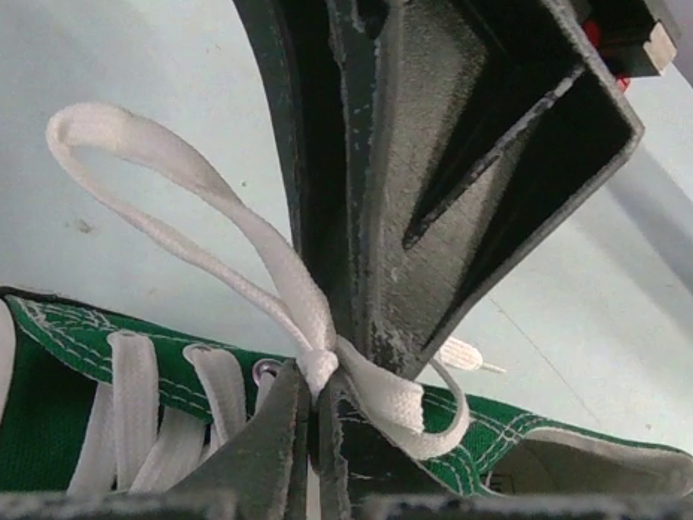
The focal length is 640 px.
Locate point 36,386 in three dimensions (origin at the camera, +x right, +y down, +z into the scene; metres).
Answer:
(-0.066, 0.027, 0.133)

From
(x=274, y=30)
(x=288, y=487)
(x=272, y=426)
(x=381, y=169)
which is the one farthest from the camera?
(x=274, y=30)

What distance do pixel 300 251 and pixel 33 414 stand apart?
68 millimetres

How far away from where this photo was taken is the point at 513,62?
0.135 meters

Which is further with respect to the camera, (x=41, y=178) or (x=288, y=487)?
(x=41, y=178)

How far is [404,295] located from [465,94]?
4.2 centimetres

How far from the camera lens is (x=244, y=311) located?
0.734 ft

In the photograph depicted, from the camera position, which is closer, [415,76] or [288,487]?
[288,487]

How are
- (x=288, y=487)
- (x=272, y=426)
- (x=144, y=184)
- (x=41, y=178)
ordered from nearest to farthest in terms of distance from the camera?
(x=288, y=487)
(x=272, y=426)
(x=41, y=178)
(x=144, y=184)

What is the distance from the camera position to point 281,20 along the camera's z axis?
0.458 ft

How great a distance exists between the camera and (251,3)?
0.146m

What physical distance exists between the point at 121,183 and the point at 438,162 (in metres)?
0.128

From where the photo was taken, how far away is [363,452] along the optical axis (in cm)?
9.1

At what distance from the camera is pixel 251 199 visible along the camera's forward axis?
0.249 metres

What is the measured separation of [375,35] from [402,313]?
5.4cm

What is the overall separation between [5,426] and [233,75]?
18.6 centimetres

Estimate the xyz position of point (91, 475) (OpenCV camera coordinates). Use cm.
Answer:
(-5.3, 4.5, 13.0)

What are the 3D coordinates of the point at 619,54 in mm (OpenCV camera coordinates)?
(57, -43, 138)

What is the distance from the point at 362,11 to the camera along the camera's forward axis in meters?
0.114

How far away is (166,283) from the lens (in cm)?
21.1

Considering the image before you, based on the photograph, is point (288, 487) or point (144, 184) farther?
point (144, 184)

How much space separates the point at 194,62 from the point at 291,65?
137 mm

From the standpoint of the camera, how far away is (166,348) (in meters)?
0.144
